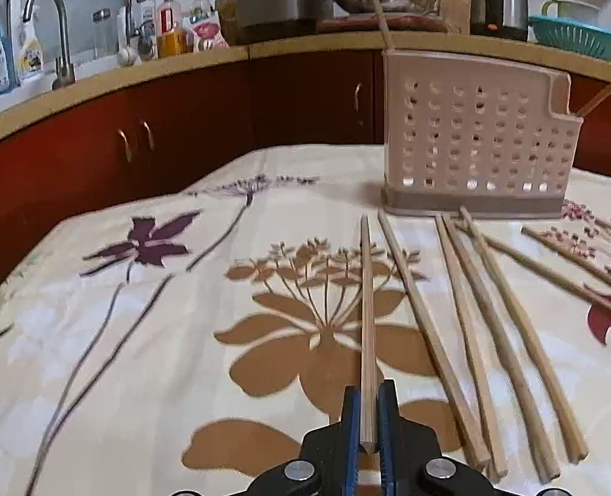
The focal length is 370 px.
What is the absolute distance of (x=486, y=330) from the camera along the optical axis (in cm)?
19.4

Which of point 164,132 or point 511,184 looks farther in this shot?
point 164,132

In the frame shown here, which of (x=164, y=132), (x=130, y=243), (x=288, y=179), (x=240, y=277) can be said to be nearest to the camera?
(x=240, y=277)

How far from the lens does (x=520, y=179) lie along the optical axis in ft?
0.95

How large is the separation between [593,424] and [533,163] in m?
0.24

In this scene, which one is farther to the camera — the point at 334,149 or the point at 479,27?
the point at 479,27

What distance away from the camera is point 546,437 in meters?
0.12

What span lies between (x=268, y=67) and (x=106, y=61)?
65.5 cm

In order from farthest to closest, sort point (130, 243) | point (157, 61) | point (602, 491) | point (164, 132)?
1. point (164, 132)
2. point (157, 61)
3. point (130, 243)
4. point (602, 491)

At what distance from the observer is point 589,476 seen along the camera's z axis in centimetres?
10.3

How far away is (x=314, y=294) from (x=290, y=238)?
82mm

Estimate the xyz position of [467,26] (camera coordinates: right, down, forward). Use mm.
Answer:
(469, -730, 953)

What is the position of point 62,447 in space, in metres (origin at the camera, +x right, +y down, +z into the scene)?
(-0.139, 0.098, 0.150)

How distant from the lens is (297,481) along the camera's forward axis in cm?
7.0

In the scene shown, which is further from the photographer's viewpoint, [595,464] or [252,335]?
[252,335]

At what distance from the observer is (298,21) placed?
954mm

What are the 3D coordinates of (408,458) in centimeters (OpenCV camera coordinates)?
(2.4, 5.1, 7.7)

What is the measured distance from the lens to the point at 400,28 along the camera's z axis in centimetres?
79.2

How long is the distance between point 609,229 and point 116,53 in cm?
144.6

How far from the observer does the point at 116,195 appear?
2.255 feet

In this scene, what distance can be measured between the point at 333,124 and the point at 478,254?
693 millimetres

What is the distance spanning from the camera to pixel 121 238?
1.186 feet

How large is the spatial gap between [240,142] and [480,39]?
2.104ft
